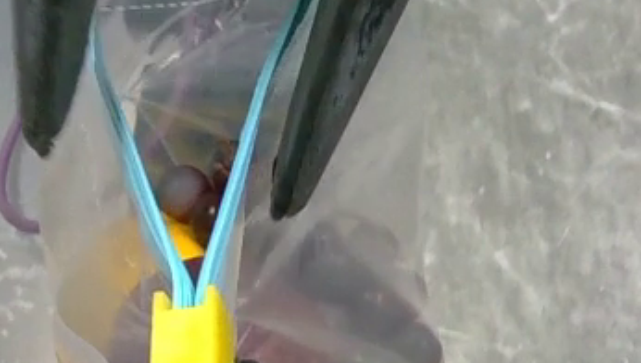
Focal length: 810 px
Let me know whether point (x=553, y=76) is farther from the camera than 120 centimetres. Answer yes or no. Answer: No.
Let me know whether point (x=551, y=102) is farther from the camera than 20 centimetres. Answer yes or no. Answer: Yes.
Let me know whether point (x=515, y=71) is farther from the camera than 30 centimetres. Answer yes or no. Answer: Yes.
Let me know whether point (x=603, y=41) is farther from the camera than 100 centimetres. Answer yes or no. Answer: No.
